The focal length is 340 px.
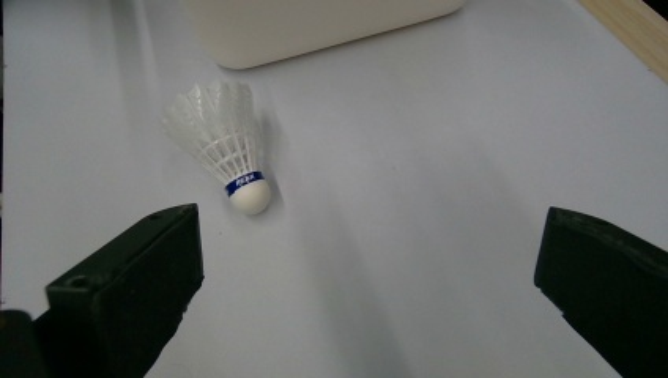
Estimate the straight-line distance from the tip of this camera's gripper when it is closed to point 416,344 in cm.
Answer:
11.8

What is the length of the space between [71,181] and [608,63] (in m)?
0.432

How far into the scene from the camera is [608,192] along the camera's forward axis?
0.771 feet

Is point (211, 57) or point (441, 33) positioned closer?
point (211, 57)

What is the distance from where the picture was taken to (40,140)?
253 mm

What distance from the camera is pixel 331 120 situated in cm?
26.0

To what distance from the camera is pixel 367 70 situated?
0.927 feet

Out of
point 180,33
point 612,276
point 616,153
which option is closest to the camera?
point 612,276

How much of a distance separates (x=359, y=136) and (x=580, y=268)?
0.195m

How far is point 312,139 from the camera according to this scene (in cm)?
25.3

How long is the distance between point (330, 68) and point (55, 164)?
0.712ft

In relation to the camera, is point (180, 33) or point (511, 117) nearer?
point (511, 117)

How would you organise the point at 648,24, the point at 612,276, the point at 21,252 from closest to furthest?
the point at 612,276, the point at 21,252, the point at 648,24

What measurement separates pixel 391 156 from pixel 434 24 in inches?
5.77

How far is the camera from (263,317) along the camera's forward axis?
19.8 cm

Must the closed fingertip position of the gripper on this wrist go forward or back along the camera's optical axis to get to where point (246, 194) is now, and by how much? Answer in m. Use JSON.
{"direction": "forward", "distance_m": 0.097}

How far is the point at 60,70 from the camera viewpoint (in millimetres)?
282

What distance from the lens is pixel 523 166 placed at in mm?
244

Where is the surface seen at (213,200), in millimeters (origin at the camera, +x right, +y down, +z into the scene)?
(-81, 7, 231)

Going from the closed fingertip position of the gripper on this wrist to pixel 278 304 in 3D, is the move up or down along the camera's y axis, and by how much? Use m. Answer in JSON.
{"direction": "down", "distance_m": 0.060}

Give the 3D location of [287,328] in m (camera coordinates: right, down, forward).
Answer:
(-0.026, 0.079, 0.196)

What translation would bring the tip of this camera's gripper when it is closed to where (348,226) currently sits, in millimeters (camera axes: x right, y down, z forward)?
(2, 15, 111)

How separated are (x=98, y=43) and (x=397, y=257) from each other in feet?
1.014

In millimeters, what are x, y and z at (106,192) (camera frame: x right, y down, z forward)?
(-156, 2, 234)

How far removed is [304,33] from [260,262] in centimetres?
17.3

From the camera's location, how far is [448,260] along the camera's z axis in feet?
0.700

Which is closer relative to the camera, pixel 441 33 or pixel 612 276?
pixel 612 276
